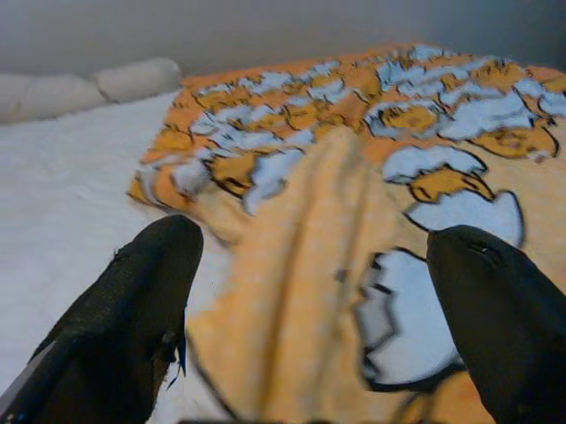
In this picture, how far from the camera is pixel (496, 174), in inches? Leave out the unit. 18.6
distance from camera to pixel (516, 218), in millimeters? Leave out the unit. 400
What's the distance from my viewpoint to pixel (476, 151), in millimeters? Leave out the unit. 527
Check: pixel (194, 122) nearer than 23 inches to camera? no
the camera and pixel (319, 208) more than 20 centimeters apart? yes
